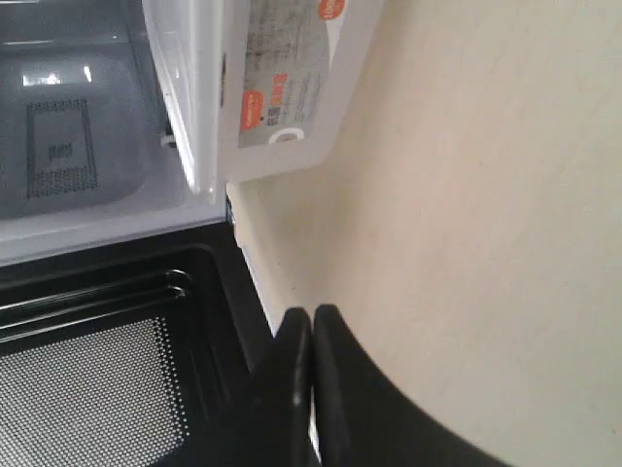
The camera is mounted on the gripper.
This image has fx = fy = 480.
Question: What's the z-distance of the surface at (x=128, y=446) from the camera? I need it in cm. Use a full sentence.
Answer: The range from the camera to the surface at (x=128, y=446) is 28.2 cm.

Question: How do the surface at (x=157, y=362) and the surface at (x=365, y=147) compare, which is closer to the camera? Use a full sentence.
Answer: Looking at the surface at (x=157, y=362) and the surface at (x=365, y=147), the camera sits closer to the surface at (x=365, y=147).

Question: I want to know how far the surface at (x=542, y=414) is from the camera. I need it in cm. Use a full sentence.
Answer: From the lens, the surface at (x=542, y=414) is about 11.8 cm away.

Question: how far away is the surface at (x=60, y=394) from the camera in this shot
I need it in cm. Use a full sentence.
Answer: From the look of it, the surface at (x=60, y=394) is 29.5 cm from the camera.

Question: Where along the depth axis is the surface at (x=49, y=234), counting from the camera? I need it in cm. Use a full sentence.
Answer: The camera sees the surface at (x=49, y=234) at a depth of 34.1 cm.

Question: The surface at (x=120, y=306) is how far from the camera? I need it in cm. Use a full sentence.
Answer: The surface at (x=120, y=306) lies at roughly 34.0 cm from the camera.

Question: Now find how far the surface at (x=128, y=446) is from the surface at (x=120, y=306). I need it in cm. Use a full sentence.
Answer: Measured point to point, the surface at (x=120, y=306) and the surface at (x=128, y=446) are 9.5 cm apart.

